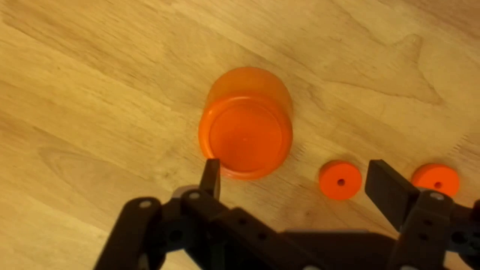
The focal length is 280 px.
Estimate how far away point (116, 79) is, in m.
0.240
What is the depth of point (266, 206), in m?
0.268
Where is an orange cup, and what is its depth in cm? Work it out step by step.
Position in the image: (245, 135)
Edges: (200, 123), (291, 123)
Span in pixels = 291 - 200 = 91 px
Actual span ≈ 5.3 cm
Depth = focal length * actual span / span in pixels = 280 * 5.3 / 91 = 16.3 cm
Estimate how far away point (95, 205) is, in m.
0.279
